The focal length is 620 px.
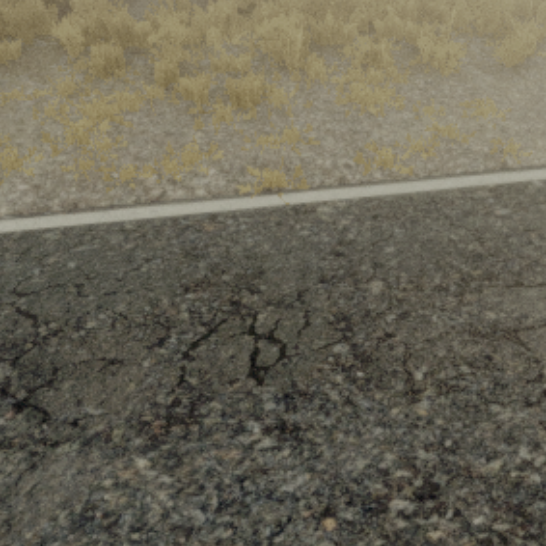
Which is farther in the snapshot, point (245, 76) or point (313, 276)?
point (245, 76)

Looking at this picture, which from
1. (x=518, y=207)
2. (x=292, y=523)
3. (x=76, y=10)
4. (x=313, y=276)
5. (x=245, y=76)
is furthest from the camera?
(x=76, y=10)

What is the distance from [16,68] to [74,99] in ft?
3.39

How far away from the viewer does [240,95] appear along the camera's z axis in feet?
22.5

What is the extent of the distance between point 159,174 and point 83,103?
1.50 meters

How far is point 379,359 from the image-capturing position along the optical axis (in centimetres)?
449

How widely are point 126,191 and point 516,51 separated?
199 inches

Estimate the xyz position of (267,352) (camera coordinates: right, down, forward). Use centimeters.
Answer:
(-1, 55, 460)

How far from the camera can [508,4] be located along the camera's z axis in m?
7.81

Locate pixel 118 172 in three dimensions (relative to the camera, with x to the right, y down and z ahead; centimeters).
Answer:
(-148, -102, 632)

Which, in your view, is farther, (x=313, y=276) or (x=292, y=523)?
(x=313, y=276)

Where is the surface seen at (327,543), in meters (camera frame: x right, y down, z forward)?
(0.34, 1.52, 3.72)

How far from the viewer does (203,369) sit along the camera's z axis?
4541 mm

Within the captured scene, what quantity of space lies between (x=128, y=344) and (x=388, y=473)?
2052mm

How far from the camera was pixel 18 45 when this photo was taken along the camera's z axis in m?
7.69

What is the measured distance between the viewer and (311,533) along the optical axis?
3.76 m

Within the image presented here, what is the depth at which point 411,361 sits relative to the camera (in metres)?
4.46

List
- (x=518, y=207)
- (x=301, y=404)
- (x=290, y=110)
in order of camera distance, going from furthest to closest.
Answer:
(x=290, y=110)
(x=518, y=207)
(x=301, y=404)

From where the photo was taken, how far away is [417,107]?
6.93 metres

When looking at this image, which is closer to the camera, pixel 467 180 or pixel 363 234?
pixel 363 234

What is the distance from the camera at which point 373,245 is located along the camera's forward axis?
207 inches

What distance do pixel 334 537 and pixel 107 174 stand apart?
396cm

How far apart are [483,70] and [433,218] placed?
10.3 ft
